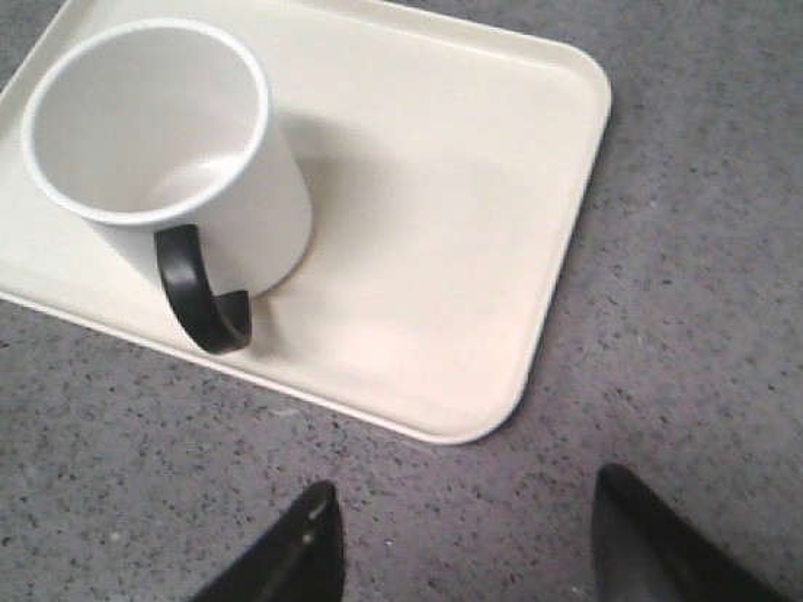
1. What's the white mug at pixel 153,137's width?
(a) 8.4 cm (b) 4.3 cm
a
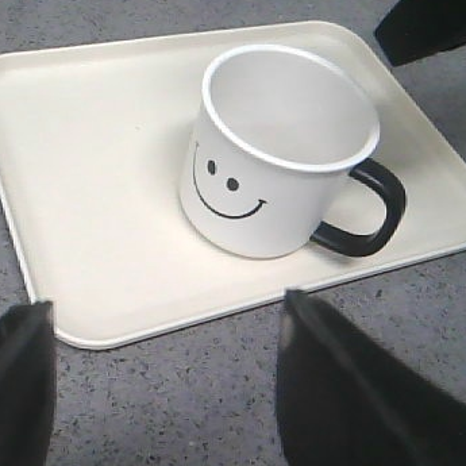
2. What's the mug at pixel 285,124's width?
(a) 31.4 cm (b) 9.3 cm (c) 57.5 cm (d) 17.1 cm
b
